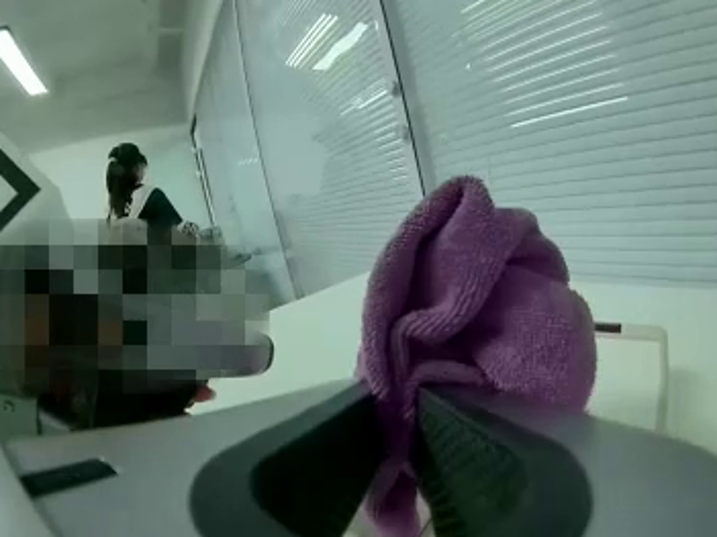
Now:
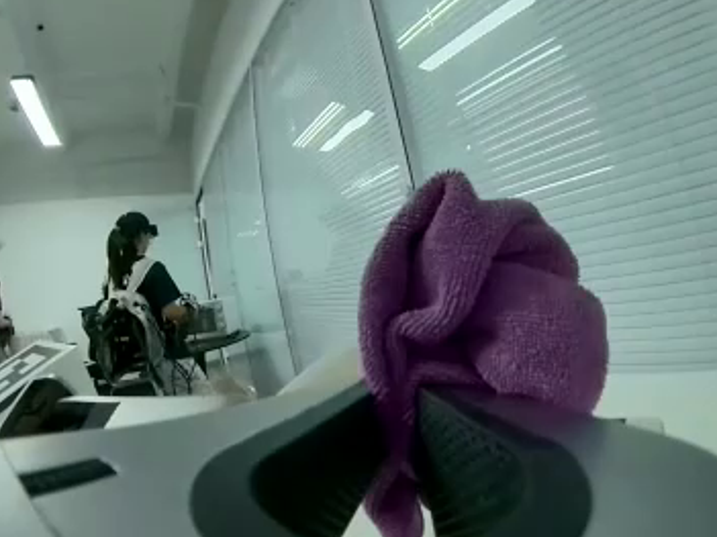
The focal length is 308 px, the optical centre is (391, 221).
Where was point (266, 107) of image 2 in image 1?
[255, 26]
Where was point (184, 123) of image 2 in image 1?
[174, 52]
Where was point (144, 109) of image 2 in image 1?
[131, 41]
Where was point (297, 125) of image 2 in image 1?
[286, 42]
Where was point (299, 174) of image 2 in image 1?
[291, 94]
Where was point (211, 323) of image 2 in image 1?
[213, 249]
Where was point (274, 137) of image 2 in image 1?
[262, 56]
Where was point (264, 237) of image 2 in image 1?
[257, 163]
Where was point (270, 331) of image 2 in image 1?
[270, 254]
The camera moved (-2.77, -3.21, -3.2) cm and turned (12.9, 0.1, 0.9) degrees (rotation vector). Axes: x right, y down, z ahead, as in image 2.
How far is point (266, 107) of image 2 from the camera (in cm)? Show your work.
In image 1: (255, 26)
Lens distortion: too large to triangulate
Depth ≈ 153.9 cm
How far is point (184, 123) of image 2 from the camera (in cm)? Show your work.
In image 1: (174, 52)
Lens distortion: too large to triangulate
Depth ≈ 370.9 cm
